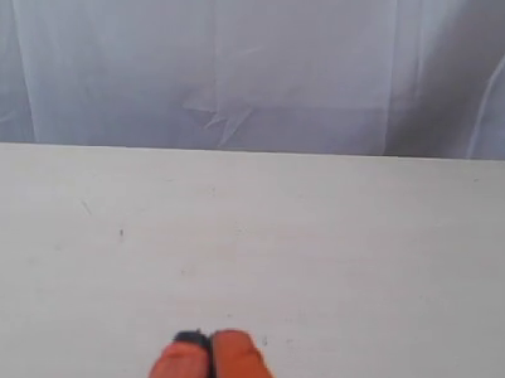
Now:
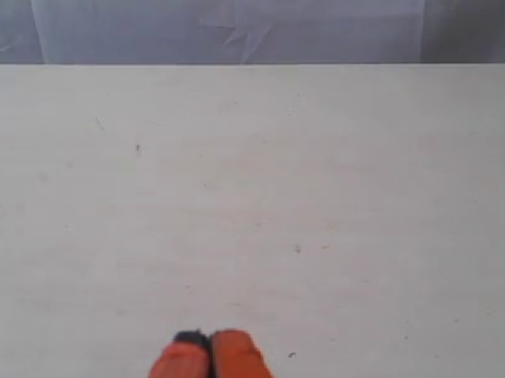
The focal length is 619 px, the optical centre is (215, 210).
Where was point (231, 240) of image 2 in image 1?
[206, 330]
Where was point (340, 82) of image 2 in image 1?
[312, 172]
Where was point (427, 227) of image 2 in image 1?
[385, 323]
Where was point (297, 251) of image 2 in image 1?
[266, 344]
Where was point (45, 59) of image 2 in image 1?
[37, 138]
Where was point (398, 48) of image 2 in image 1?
[366, 137]
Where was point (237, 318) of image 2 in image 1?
out of view
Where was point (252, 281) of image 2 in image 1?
hidden
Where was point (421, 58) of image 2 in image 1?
[386, 150]
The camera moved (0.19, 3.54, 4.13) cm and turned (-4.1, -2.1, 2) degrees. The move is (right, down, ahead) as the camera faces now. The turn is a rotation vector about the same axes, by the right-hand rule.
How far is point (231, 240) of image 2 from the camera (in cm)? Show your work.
In image 1: (206, 330)
Lens distortion: small
Corrected for the turn = (206, 330) rotated by (4.1, 2.1, -2) degrees = (232, 284)
Parallax in y = 284 - 240 = 44 px
Pixels from centre = 284 - 210 = 74 px
Depth = (focal length * move down - pixels from centre * move ahead) / parallax = (619 * 3.54 - 74 * 4.13) / 44 = (2191.26 - 305.62) / 44 = 1885.64 / 44 = 42.9 cm
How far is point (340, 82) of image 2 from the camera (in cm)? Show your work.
In image 1: (312, 172)
Lens distortion: small
Corrected for the turn = (312, 172) rotated by (4.1, 2.1, -2) degrees = (334, 123)
Parallax in y = 123 - 82 = 41 px
Pixels from centre = 123 - 210 = -87 px
Depth = (focal length * move down - pixels from centre * move ahead) / parallax = (619 * 3.54 - (-87) * 4.13) / 41 = (2191.26 - (-359.31)) / 41 = 2550.57 / 41 = 62.2 cm
